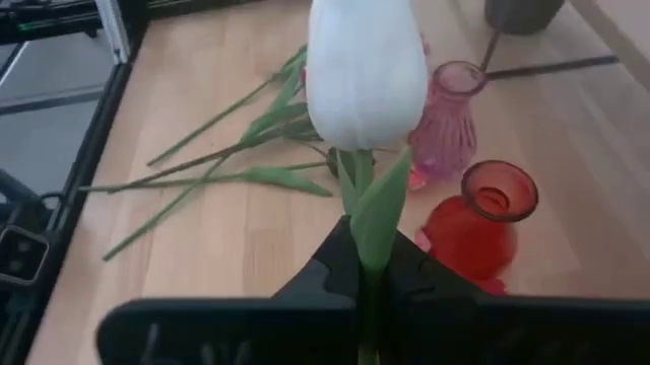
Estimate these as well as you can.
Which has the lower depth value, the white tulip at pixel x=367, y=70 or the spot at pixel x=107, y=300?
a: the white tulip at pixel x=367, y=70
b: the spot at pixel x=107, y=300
a
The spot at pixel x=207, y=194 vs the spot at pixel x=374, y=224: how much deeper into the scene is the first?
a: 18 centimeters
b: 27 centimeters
b
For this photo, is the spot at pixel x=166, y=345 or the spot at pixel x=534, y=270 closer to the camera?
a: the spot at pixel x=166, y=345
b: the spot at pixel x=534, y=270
a
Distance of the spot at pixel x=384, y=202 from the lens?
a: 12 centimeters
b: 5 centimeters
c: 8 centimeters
c
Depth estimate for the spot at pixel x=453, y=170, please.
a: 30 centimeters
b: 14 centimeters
a
